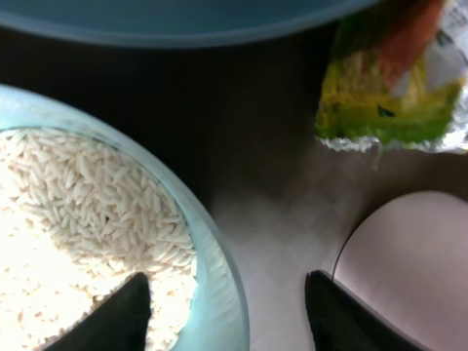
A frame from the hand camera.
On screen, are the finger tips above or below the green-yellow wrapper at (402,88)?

below

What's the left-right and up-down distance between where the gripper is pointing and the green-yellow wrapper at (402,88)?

right by 3.8 centimetres; up by 6.0 centimetres

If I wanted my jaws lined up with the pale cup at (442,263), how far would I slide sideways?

right by 6.5 centimetres

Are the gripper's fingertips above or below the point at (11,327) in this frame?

above

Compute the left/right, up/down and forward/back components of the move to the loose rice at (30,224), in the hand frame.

left by 6.0 centimetres; up by 1.7 centimetres; forward by 0.9 centimetres

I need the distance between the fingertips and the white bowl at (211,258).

~1.5 centimetres

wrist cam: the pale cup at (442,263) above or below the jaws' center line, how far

up by 0.7 centimetres

